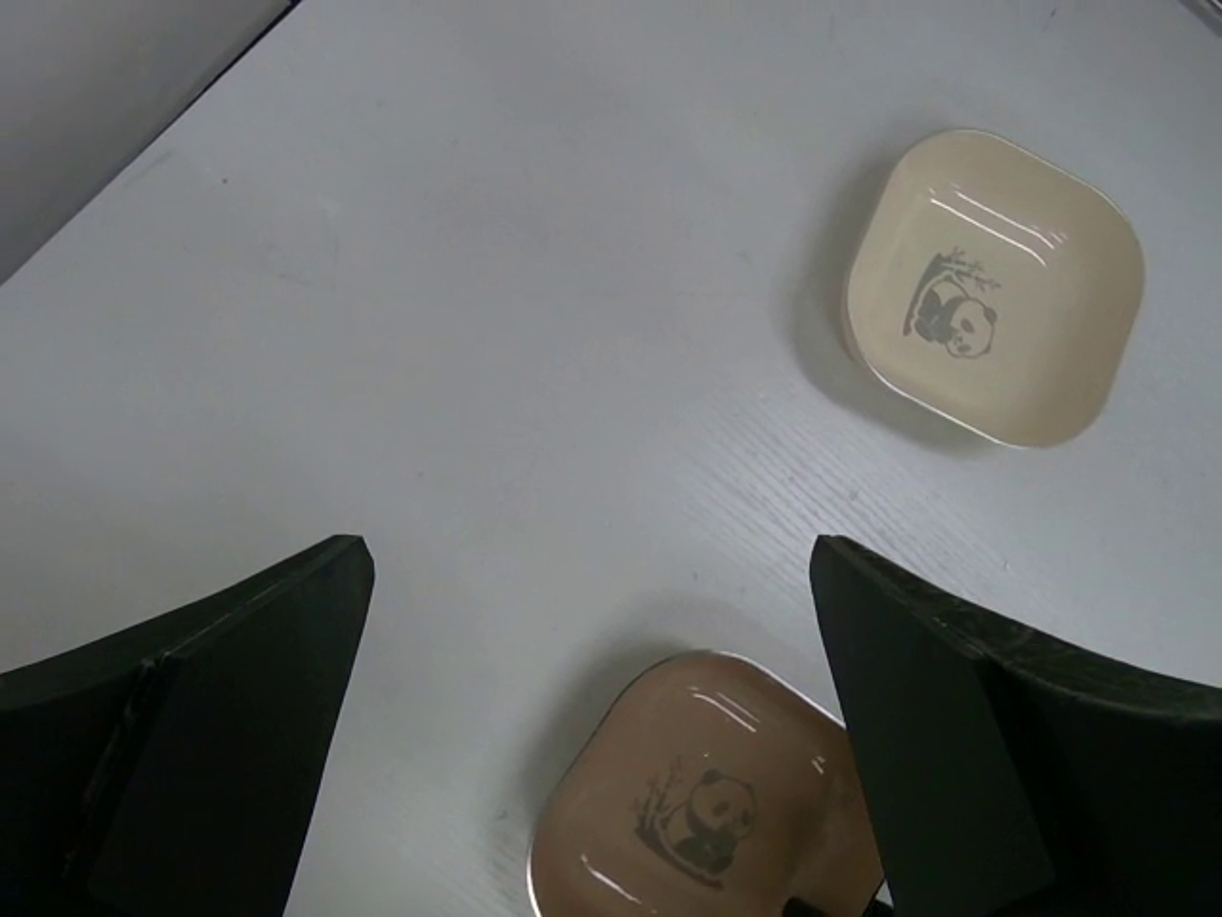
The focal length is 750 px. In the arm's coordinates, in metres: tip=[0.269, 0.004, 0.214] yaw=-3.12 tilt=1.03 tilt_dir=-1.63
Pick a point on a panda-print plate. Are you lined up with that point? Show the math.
Panda-print plate: pixel (999, 272)
Going straight down, the gripper lands at: (545, 563)
Error right in the picture ~ 0.235 m
Error up in the picture ~ 0.151 m
Picture right, in the arm's axes = (cos(yaw), sin(yaw)) = (cos(-3.12), sin(-3.12)) = (-1.000, -0.022)
Picture up, in the arm's axes = (-sin(yaw), cos(yaw)) = (0.022, -1.000)
Move = error right * picture right + error up * picture up = 0.235 * (-1.000, -0.022) + 0.151 * (0.022, -1.000) = (-0.232, -0.156) m
Goal = tip + move = (0.269, 0.004) + (-0.232, -0.156) = (0.037, -0.152) m
Distance to move = sqrt((-0.232)**2 + (-0.156)**2) = 0.280 m
Lined up (within 0.02 m)? 0.280 >= 0.02, so no
